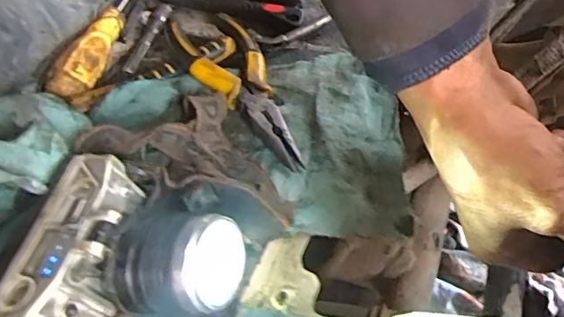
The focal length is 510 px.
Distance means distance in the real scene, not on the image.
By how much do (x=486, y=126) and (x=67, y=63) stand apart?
286 millimetres

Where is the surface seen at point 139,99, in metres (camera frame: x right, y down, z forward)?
(-0.088, -0.040, 0.352)

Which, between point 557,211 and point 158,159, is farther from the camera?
point 158,159

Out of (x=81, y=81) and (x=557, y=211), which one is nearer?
(x=557, y=211)

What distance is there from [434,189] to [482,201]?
0.510ft

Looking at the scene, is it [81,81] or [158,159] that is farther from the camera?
[81,81]

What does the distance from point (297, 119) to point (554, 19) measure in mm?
190

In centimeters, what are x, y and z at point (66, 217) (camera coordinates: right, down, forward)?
(-9.2, 2.4, 25.3)

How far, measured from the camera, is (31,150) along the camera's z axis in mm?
267

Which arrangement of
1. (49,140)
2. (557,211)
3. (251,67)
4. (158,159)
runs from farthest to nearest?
(251,67)
(158,159)
(49,140)
(557,211)

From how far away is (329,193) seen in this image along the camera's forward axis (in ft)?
0.99

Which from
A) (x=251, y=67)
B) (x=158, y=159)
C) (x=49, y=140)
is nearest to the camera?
(x=49, y=140)

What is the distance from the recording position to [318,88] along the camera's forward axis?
1.146 ft

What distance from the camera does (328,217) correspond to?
29.4 centimetres

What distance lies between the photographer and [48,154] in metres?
0.28

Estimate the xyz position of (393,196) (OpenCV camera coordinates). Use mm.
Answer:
(75, 24, 328)

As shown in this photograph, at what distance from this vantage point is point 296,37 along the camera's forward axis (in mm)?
401

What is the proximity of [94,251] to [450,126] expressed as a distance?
16.1cm

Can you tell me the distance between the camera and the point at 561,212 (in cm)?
20.8

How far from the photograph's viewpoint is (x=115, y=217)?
0.24 meters

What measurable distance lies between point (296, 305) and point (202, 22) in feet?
0.90

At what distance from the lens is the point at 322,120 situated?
32.9 cm

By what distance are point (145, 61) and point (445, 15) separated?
264mm
